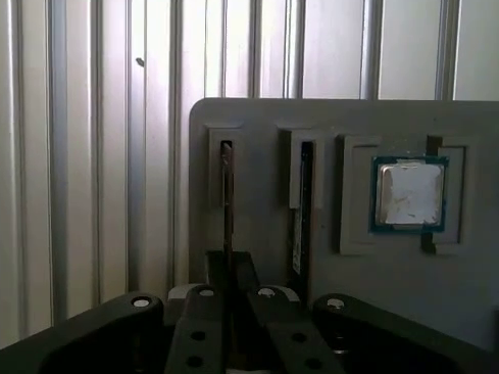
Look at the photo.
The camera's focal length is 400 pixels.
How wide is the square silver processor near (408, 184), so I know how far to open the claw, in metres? Looks like 0.032 m.
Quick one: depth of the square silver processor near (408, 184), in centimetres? Roughly 19.0 cm.
